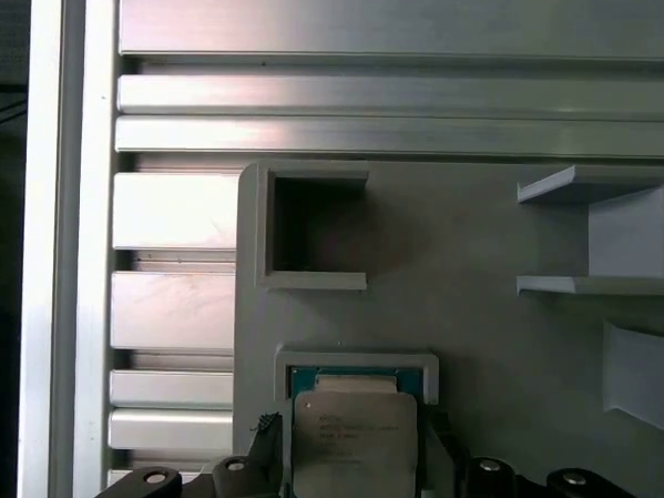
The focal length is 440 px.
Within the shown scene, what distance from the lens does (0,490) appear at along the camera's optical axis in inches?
38.80

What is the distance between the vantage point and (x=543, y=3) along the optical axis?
0.585 ft

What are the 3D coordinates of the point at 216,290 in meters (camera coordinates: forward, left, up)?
(0.175, 0.046, -0.016)

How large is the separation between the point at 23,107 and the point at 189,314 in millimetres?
1031

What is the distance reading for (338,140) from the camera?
177mm

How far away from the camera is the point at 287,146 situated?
0.177 metres

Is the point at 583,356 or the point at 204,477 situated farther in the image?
the point at 583,356

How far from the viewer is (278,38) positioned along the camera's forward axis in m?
0.178

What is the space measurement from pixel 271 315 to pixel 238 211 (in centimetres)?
4.2

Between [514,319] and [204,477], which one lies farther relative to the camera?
[514,319]

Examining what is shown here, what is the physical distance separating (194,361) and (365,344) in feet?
0.228

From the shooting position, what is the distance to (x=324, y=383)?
154 mm

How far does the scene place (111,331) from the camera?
0.575ft

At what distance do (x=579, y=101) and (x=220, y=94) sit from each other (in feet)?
0.475

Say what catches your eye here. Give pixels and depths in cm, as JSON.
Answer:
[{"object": "cpu", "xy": [353, 434], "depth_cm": 15.0}]

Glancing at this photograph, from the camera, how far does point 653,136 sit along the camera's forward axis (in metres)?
0.176

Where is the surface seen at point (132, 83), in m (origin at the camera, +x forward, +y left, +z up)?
(0.179, 0.082, 0.068)
